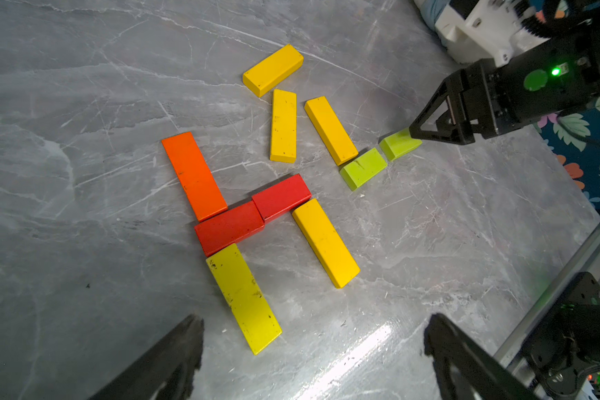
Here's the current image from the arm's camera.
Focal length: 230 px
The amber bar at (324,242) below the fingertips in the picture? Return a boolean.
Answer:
false
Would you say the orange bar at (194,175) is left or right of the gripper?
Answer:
left
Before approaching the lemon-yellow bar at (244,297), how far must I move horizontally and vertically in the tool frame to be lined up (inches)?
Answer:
left 2.7 and down 3.4
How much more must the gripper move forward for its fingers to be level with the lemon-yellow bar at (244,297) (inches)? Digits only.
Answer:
3.4
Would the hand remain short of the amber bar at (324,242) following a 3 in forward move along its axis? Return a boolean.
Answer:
true
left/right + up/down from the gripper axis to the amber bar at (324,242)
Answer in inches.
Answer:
right 0.2 and down 2.7
